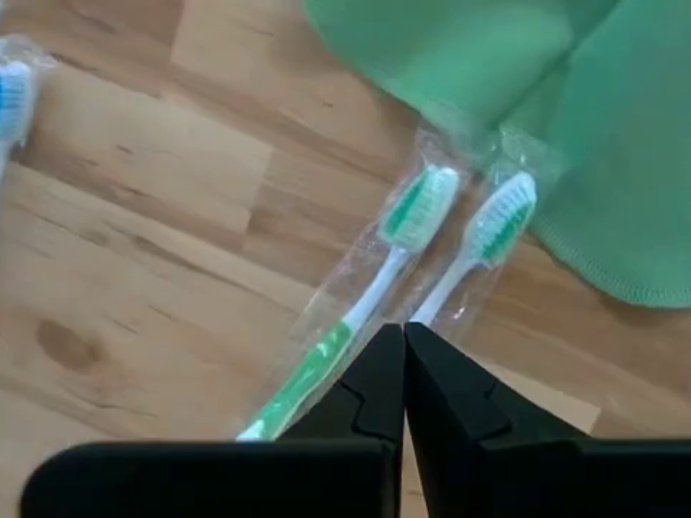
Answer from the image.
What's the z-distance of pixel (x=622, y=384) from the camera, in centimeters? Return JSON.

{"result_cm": 15.2}

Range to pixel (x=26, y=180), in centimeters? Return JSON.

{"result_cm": 19.1}

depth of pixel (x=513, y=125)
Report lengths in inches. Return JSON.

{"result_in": 5.8}

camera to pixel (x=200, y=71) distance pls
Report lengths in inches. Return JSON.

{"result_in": 6.8}

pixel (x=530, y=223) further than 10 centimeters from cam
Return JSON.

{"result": true}

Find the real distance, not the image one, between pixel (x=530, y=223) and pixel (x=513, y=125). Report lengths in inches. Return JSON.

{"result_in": 1.3}

